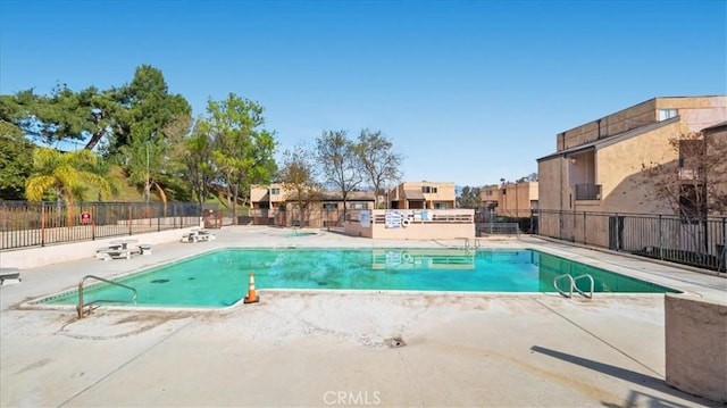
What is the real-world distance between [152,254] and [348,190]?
24361 mm

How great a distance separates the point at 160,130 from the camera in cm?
4522

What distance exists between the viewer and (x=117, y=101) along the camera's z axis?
45.8 metres

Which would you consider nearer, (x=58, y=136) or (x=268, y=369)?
(x=268, y=369)

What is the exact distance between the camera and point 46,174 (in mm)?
21828

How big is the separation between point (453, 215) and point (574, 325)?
57.0 ft

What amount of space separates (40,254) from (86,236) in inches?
160

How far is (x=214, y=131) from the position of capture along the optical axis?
38562 millimetres

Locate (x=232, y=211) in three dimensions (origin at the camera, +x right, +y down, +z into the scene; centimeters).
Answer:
(-1553, 94, 4272)

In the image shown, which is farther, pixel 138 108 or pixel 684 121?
pixel 138 108

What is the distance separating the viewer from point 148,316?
22.4 ft

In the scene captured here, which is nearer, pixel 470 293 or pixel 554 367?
pixel 554 367

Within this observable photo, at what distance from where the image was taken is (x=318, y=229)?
33.8m

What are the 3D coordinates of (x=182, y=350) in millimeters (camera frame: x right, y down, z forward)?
(-2556, 2067, 5090)

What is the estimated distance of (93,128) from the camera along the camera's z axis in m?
40.5

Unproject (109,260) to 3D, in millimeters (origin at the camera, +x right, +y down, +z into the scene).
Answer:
(-9791, 2190, 13914)

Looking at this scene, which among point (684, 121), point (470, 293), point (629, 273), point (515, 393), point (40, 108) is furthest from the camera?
point (40, 108)

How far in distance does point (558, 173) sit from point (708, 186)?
8756 mm

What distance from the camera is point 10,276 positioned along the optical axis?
9.81m

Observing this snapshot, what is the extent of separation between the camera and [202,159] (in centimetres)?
4122

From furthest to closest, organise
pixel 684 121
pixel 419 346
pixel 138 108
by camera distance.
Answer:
pixel 138 108
pixel 684 121
pixel 419 346

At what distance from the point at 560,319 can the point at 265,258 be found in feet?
44.5

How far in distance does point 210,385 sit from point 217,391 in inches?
7.0
